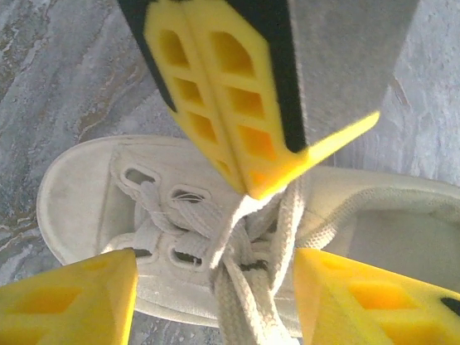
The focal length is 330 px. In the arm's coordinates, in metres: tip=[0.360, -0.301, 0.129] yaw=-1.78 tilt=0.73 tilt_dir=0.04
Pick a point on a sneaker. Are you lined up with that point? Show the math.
Sneaker: at (215, 247)
Where the gripper would land, going straight down: (221, 265)
Error right in the picture: about -0.001 m
Error up in the picture: about 0.006 m
Picture right, in the arm's axes = (cos(yaw), sin(yaw)) = (cos(-1.78), sin(-1.78)) = (-0.208, -0.978)
Picture up, in the arm's axes = (-sin(yaw), cos(yaw)) = (0.978, -0.208)
Move = error right * picture right + error up * picture up = -0.001 * (-0.208, -0.978) + 0.006 * (0.978, -0.208) = (0.006, 0.000) m
Goal = tip + move = (0.360, -0.301) + (0.006, 0.000) = (0.366, -0.301) m
Distance to move = sqrt(0.006^2 + 0.000^2) = 0.006 m
Lined up (within 0.02 m)? 0.006 < 0.02, so yes
